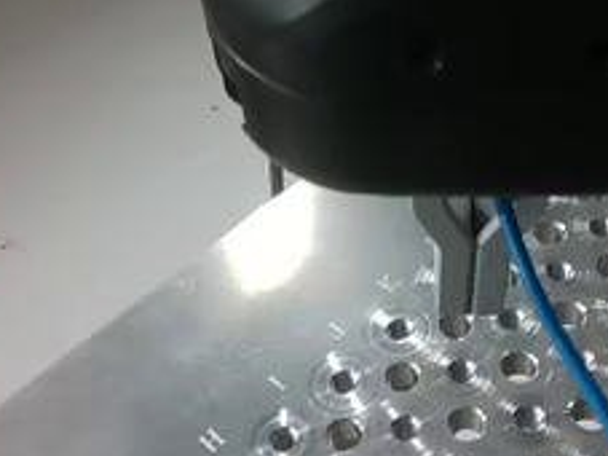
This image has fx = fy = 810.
**Looking at this photo, what's the depth of point <68, 430> (metres)? Tell me briefly.**
Its depth is about 0.20 m.

**Need depth of point <212, 138> from the camera. I need it in metres. Tell me briefly.**
I'd estimate 1.38 m.

**What's the depth to point <237, 178> (metres)? Tell me briefly.**
Roughly 1.30 m.

**I want to know how far point <333, 433> is from the camera. I need it in metres. Tell me briefly.**
Its depth is about 0.19 m.

**How much farther off is point <167, 159> than point <290, 202> (metres)? Tell me briefly.**
Depth difference is 1.12 m.

